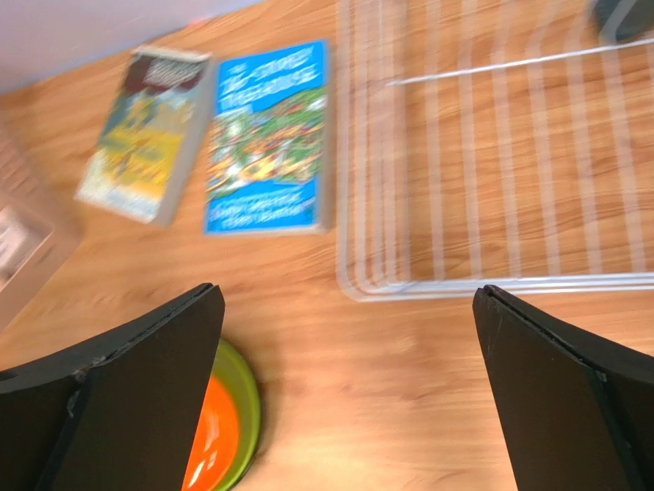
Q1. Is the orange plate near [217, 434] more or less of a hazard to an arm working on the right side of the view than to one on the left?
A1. Less.

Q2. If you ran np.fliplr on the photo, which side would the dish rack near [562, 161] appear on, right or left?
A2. Left.

